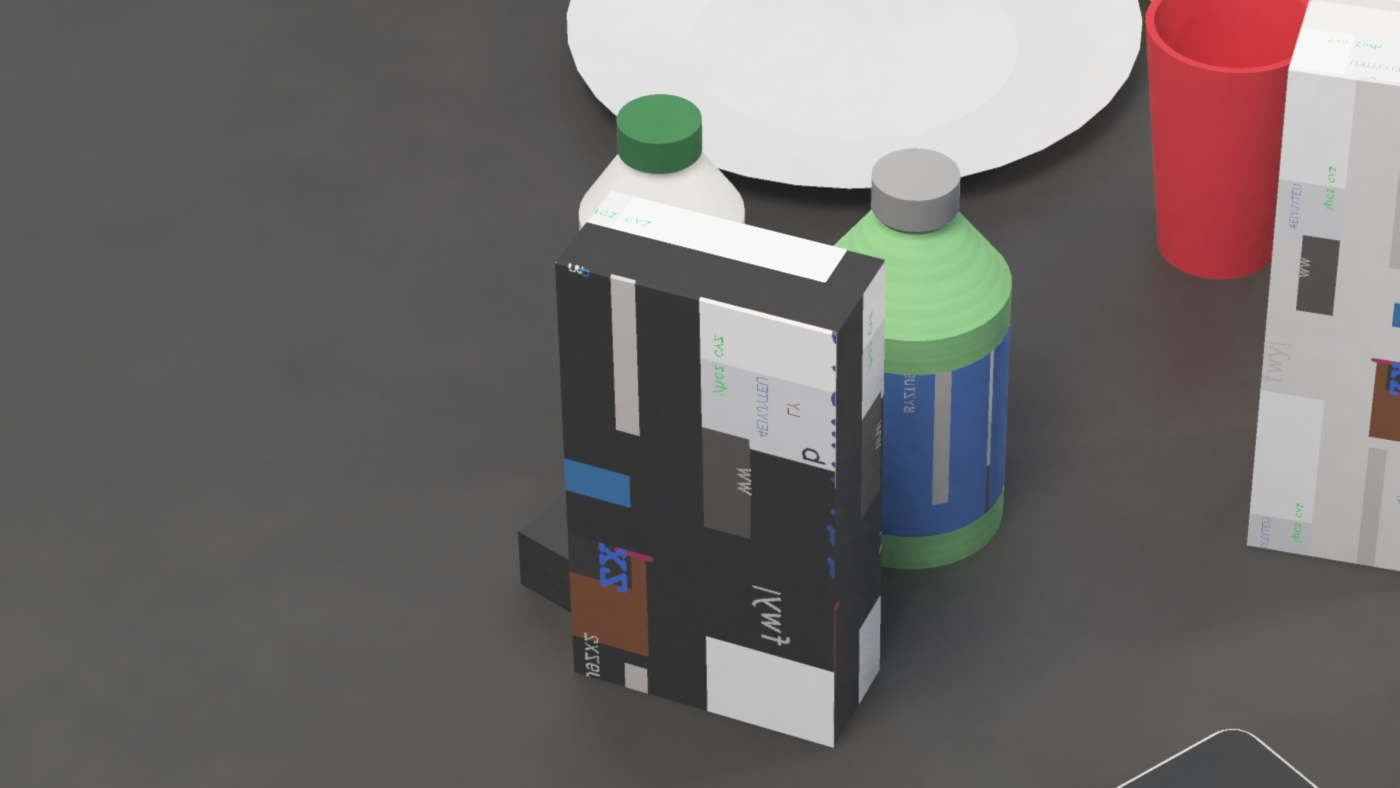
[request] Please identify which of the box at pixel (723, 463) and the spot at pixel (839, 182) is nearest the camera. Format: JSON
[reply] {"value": "box at pixel (723, 463)"}
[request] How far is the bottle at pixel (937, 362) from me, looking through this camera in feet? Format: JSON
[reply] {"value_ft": 4.7}
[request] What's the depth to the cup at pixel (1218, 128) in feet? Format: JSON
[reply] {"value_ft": 5.2}
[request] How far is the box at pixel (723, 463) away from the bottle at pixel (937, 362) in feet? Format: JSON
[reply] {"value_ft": 0.4}
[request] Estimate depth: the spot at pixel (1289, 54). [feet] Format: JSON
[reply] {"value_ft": 5.3}
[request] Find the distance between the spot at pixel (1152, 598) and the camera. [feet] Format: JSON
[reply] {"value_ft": 4.9}
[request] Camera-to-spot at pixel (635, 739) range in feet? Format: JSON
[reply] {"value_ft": 4.7}
